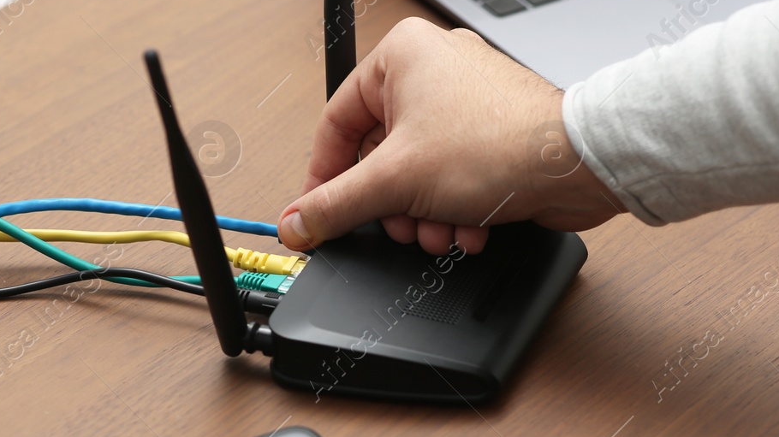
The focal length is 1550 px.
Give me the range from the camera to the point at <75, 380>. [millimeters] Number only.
580
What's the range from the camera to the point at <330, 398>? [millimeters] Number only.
573
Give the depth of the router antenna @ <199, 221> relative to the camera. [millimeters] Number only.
541
